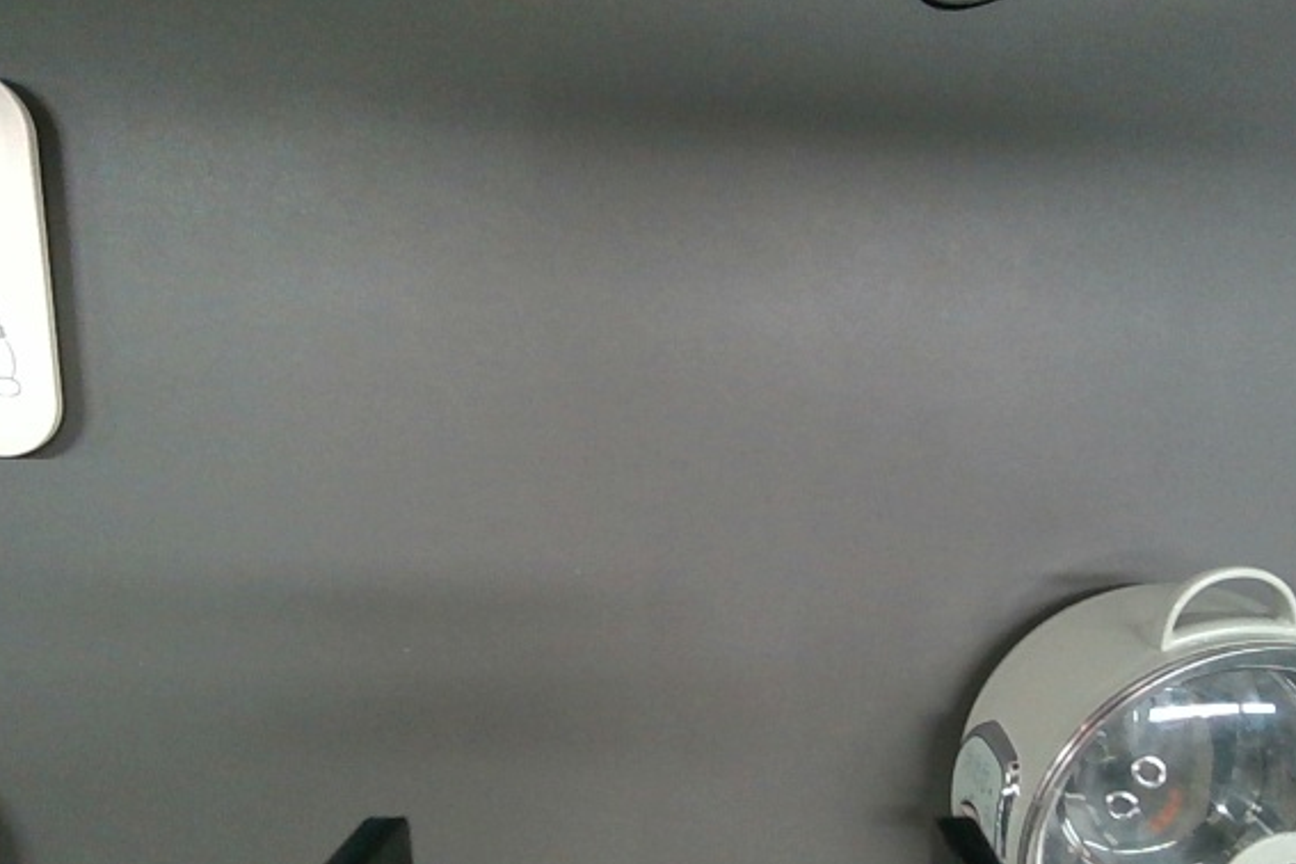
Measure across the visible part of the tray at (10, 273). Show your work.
Actual span ≈ 20.8 cm
Edge pixels: (19, 94), (19, 456)
Apparent span = 456 - 94 = 362 px
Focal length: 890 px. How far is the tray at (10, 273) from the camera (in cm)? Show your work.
Depth = focal length * actual span / apparent span = 890 * 20.8 / 362 = 51.1 cm
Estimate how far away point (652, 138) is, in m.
0.50
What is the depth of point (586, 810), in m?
0.58
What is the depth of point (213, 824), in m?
0.59
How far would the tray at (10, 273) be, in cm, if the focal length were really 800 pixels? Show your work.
Depth = focal length * actual span / apparent span = 800 * 20.8 / 362 = 46.0 cm
